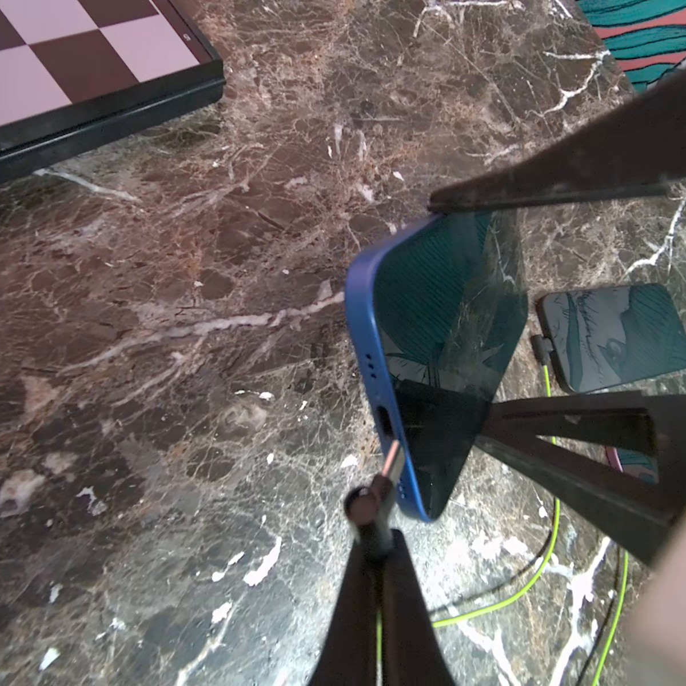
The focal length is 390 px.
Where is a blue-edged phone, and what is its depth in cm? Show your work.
Pixel: (436, 287)
Edge pixels: (426, 218), (457, 476)
Apparent span = √((457 - 426)² + (476 - 218)²) = 260 px
Actual span ≈ 7.0 cm
Distance from the camera = focal length · actual span / apparent span = 390 · 7.0 / 260 = 10.5 cm
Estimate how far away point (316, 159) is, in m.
0.25
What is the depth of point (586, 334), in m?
0.29
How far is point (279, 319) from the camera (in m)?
0.21
